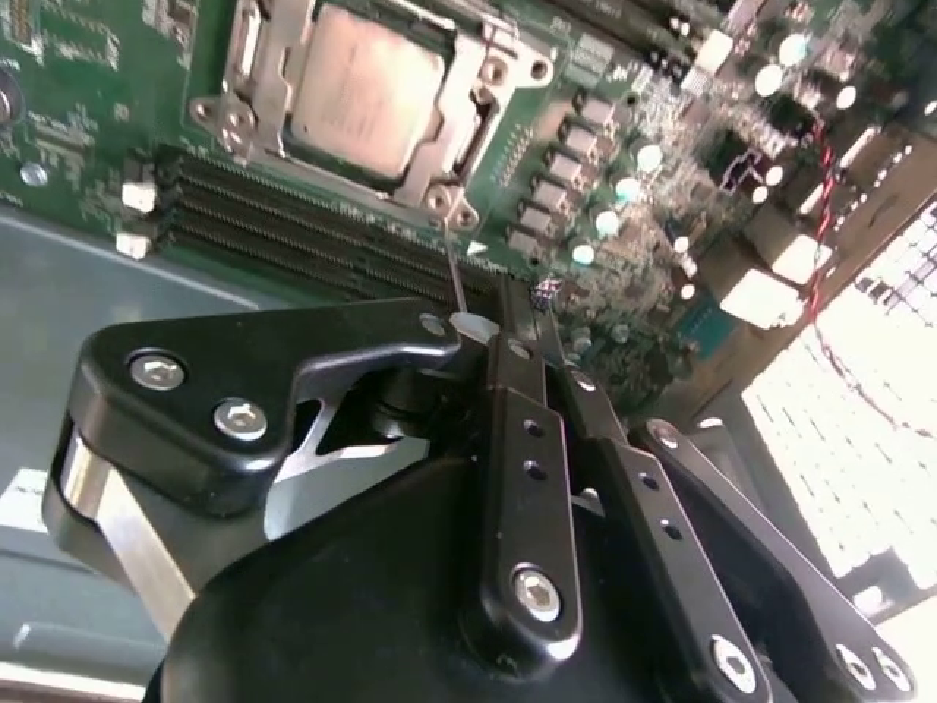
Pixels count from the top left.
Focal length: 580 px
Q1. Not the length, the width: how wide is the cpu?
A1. roughly 0.041 meters

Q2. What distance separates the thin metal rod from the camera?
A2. roughly 0.220 meters

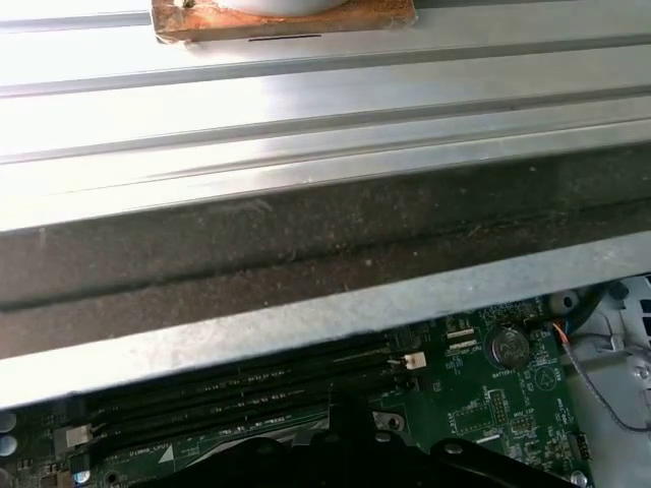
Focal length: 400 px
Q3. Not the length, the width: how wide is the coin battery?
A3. roughly 0.024 meters

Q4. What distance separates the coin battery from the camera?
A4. roughly 0.200 meters

